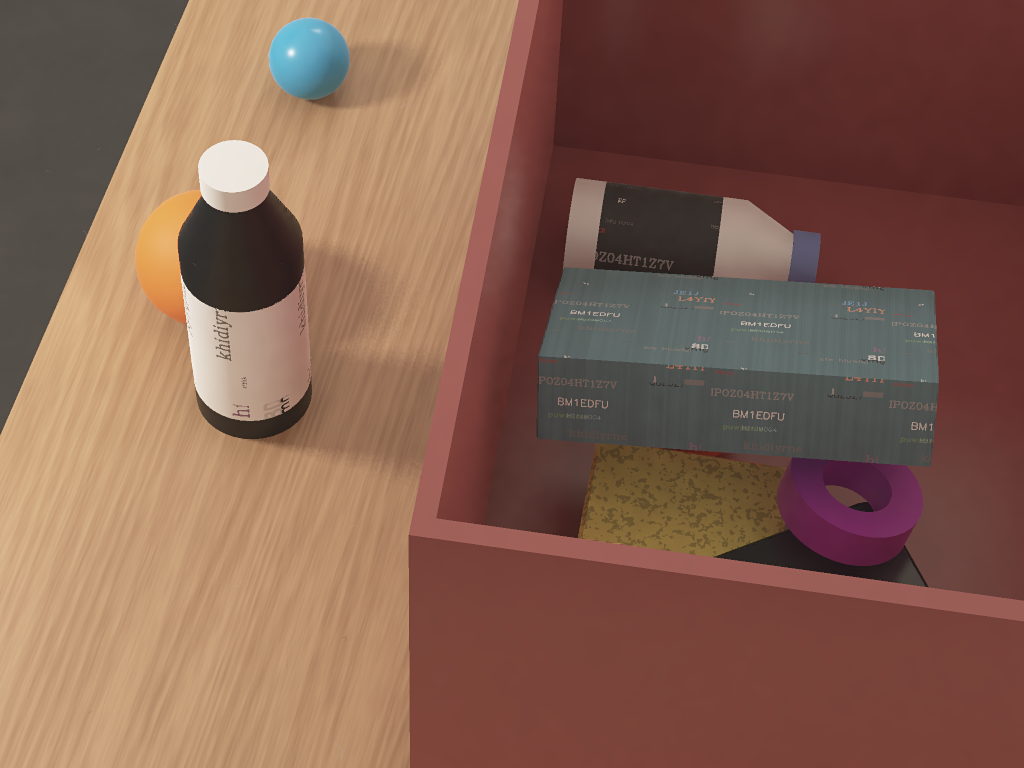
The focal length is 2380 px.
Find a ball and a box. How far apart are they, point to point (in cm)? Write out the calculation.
Ball: at (309, 58), depth: about 123.3 cm
Box: at (740, 366), depth: about 98.9 cm
Gap across the image: about 25.7 cm
Depth gap = 123.3 - 98.9 = 24.4 cm
Total distance = sqrt(gap across the image^2 + depth gap^2) = sqrt(25.7^2 + 24.4^2) = 35.4 cm
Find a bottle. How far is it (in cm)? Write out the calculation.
Position in the image: (245, 297)
Edge pixels: (183, 294), (305, 284)
Apparent size = sqrt((305 - 183)^2 + (294 - 284)^2) = 122 px
Physical size: about 5.5 cm
Distance = focal length * physical size / apparent size = 2380 * 5.5 / 122 = 107.3 cm
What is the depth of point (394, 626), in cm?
107.3
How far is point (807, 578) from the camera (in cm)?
83.6
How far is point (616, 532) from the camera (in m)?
1.060
